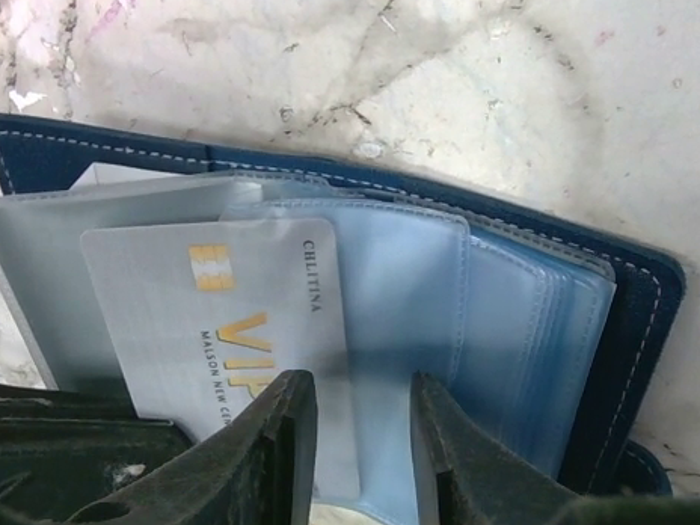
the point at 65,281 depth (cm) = 15
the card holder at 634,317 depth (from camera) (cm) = 11
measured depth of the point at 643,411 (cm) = 12
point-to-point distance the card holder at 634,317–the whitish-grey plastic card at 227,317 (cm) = 9
